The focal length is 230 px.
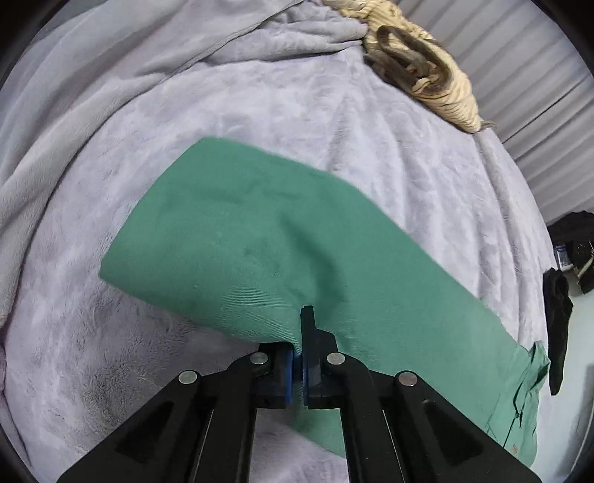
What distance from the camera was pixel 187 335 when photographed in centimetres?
9.9

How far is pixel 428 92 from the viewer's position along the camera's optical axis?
34.1 centimetres

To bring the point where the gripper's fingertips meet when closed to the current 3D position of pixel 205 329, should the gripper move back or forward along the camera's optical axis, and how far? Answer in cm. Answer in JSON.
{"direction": "back", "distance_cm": 2.8}

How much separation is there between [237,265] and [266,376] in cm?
5.9

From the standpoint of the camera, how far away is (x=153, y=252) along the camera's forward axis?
10.0cm

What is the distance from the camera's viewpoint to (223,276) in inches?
4.26

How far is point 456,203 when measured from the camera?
0.862ft

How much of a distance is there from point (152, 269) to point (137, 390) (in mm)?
66

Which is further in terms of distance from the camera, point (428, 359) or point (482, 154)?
point (482, 154)

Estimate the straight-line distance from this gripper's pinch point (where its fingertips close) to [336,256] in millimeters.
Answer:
41

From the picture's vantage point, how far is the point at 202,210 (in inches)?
4.58

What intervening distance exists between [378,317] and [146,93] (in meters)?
0.263

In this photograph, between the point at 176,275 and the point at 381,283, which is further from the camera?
the point at 381,283

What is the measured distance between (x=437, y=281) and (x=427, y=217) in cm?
8.3

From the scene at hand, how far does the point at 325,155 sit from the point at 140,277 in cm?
16.6

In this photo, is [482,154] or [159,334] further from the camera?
[482,154]

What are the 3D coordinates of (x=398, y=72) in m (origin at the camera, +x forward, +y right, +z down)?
(0.337, 0.213, -0.384)

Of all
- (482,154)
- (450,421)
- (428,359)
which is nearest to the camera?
(450,421)

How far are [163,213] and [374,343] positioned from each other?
5.63 inches

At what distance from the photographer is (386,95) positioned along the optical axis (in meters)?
0.323

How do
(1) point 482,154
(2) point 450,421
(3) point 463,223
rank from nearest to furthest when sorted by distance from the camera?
(2) point 450,421
(3) point 463,223
(1) point 482,154

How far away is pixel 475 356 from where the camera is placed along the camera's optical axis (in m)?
0.138

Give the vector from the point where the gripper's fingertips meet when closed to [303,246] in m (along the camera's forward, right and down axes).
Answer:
(0.001, 0.004, -0.039)

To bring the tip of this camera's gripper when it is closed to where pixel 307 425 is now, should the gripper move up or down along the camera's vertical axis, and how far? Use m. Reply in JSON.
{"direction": "down", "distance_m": 0.060}

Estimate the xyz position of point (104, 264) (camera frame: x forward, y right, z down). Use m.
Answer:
(0.092, -0.105, 0.006)

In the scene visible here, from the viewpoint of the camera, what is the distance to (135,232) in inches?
3.92

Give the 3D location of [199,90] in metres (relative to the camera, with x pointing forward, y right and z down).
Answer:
(0.158, -0.091, -0.151)
